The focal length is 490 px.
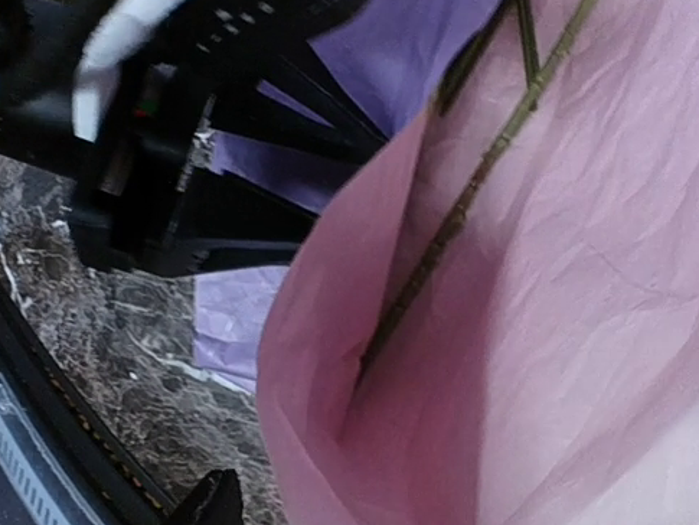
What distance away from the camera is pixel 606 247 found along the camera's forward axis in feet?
0.53

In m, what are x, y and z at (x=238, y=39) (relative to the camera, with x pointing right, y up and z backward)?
(-0.022, 0.043, -0.087)

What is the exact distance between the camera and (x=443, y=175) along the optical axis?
0.19 meters

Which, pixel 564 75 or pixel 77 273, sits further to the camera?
pixel 77 273

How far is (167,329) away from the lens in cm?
24.7

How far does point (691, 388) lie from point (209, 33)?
0.18 metres

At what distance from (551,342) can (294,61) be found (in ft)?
0.44

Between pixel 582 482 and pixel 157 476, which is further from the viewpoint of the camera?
pixel 157 476

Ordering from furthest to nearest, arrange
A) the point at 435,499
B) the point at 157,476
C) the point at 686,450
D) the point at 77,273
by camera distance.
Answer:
the point at 77,273 > the point at 157,476 > the point at 435,499 > the point at 686,450

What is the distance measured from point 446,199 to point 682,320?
4.01 inches

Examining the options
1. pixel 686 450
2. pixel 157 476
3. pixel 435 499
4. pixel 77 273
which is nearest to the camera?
pixel 686 450

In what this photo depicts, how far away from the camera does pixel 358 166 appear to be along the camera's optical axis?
0.680ft

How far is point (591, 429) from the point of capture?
154 mm

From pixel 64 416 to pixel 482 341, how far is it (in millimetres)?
272

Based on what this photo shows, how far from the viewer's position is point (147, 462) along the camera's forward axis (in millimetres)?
242

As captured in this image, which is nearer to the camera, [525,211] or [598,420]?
[598,420]

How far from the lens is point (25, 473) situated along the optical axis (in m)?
0.29

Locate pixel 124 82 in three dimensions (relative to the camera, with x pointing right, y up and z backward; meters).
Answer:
(-0.063, 0.049, -0.122)

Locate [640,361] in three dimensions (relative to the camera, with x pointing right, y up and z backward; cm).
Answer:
(10.2, -3.6, -15.0)

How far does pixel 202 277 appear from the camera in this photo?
0.734ft

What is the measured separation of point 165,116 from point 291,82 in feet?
0.17

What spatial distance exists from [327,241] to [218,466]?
0.451 ft

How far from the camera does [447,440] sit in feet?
0.58
